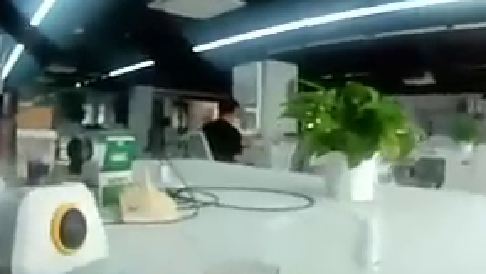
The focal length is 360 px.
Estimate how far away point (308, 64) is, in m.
5.549
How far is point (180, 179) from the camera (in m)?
1.148
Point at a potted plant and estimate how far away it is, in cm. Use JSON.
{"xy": [352, 126], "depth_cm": 84.7}
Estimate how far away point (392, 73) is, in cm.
510.2
